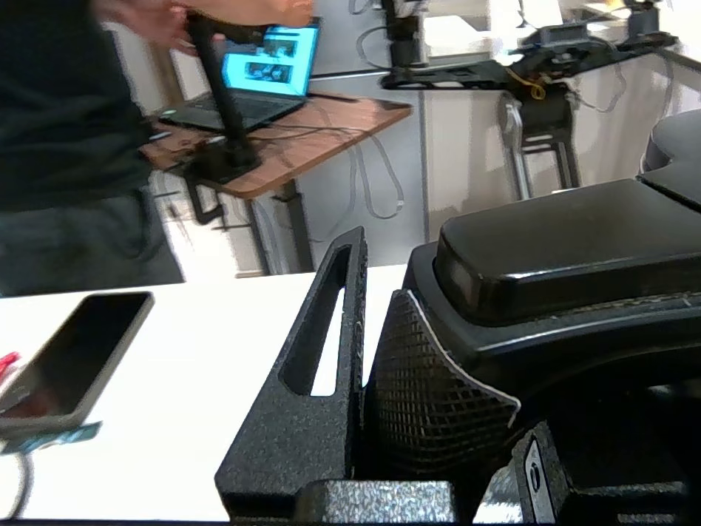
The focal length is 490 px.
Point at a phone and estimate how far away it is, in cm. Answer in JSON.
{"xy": [47, 400], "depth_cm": 37.4}
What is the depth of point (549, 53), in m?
1.139
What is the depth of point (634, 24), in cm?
130.7
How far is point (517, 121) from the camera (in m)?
1.288
